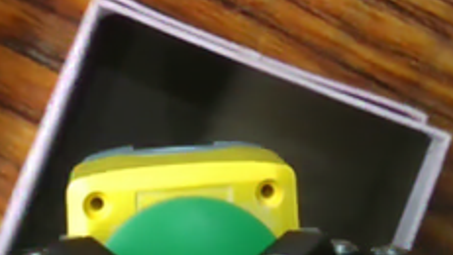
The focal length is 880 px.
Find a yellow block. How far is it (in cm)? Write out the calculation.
Pixel: (242, 175)
Edges: (68, 197), (295, 189)
Size in the image = sqrt((295 - 68)^2 + (197 - 189)^2) = 227 px
Real size: about 4.6 cm
Distance from the camera = focal length * real size / size in the image = 880 * 4.6 / 227 = 17.8 cm
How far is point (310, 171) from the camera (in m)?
0.40
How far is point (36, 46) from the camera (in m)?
0.40
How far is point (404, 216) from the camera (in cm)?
33.8
